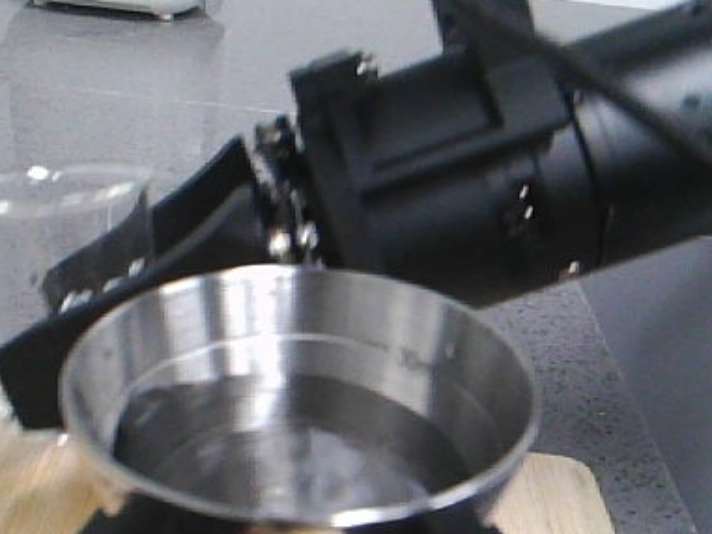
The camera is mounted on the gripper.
What's nearer the camera in this picture, the surface at (299, 273) or the surface at (591, 221)?
The surface at (299, 273).
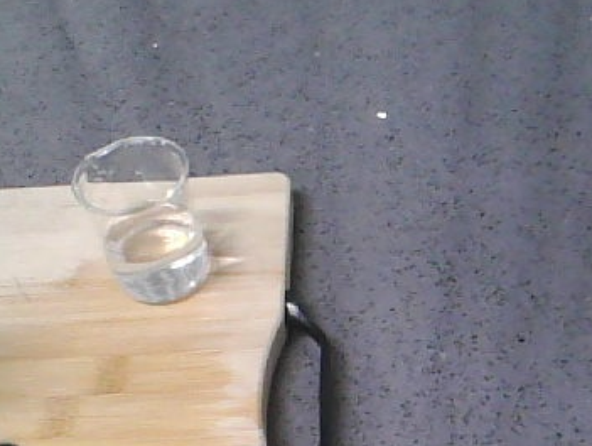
What's nearer the camera in this picture, the surface at (481, 277) or the surface at (54, 144)?
The surface at (481, 277).
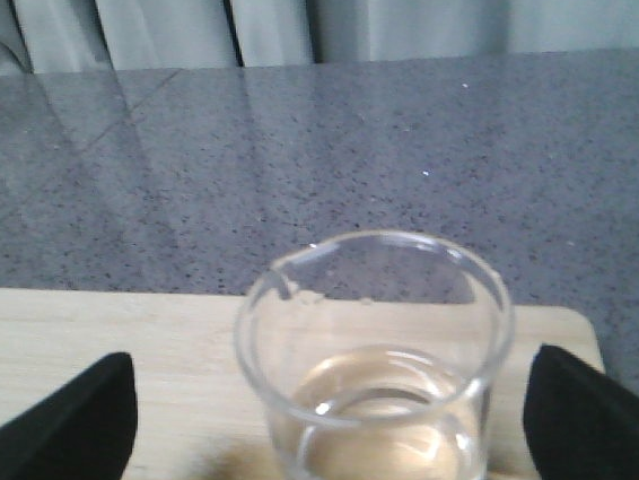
What's nearer the camera in this picture, the surface at (31, 122) or the surface at (8, 383)?
The surface at (8, 383).
